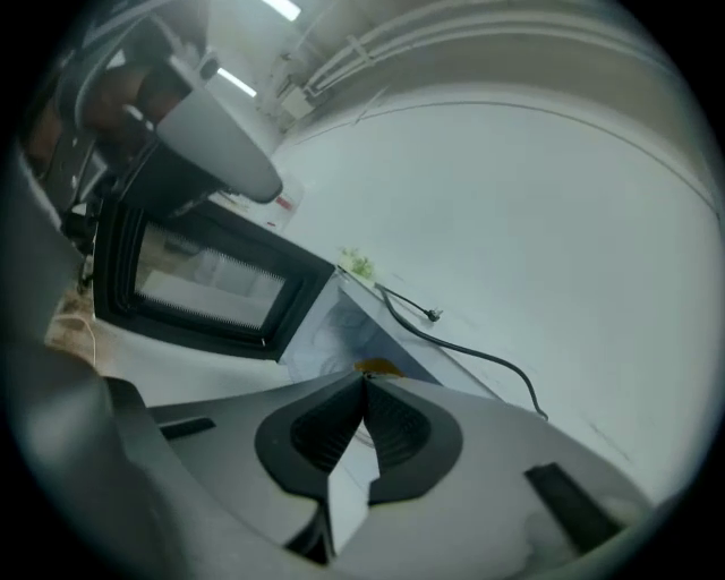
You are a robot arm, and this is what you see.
closest to lens, point <216, 322> or point <219, 223>: point <219, 223>
the open door near <204, 283> depth (from camera) (cm): 20.0
